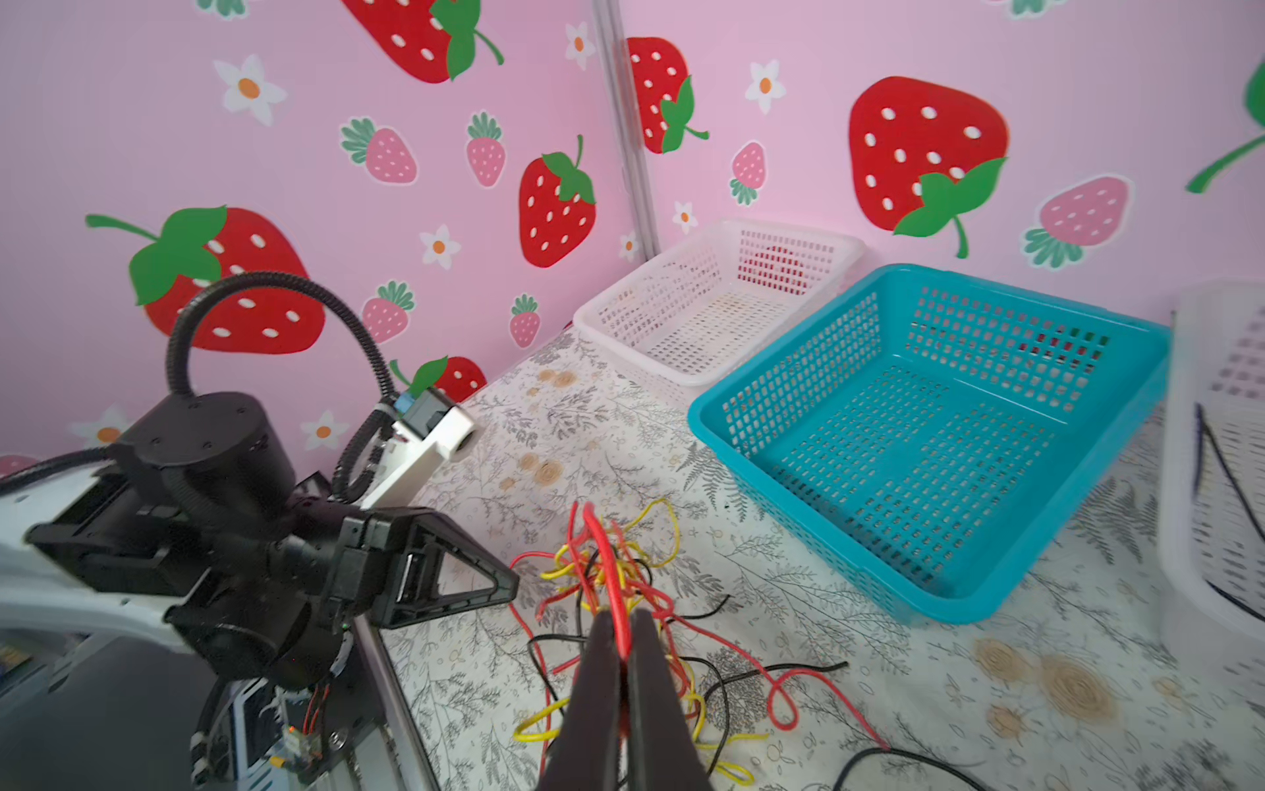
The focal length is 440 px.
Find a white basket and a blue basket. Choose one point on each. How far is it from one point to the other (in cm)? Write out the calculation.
White basket: at (718, 294), depth ~ 77.0 cm
Blue basket: at (929, 421), depth ~ 48.5 cm
Offset across the image ~ 25.1 cm
Depth offset = 77.0 - 48.5 = 28.5 cm
Straight-line distance = sqrt(offset across the image**2 + depth offset**2) = sqrt(25.1**2 + 28.5**2) = 38.0 cm
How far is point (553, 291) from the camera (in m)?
0.855
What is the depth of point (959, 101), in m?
0.484
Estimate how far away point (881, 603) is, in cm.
35.2
